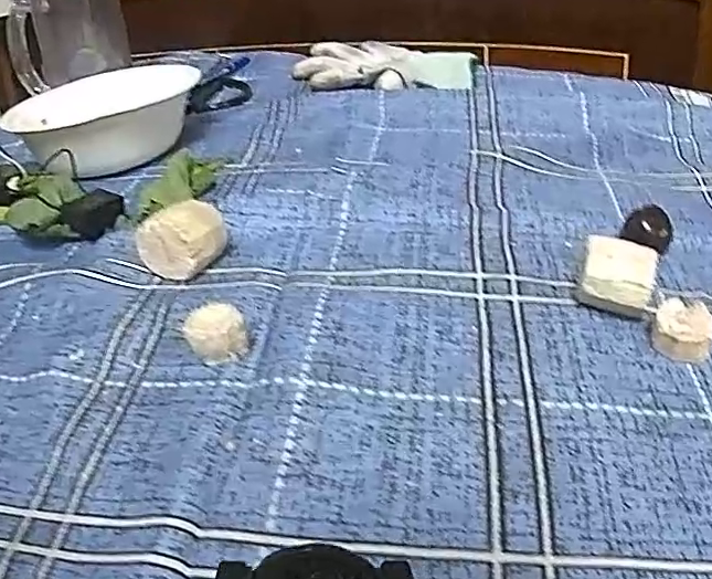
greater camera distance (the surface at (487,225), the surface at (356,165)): The surface at (356,165)
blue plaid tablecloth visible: Yes
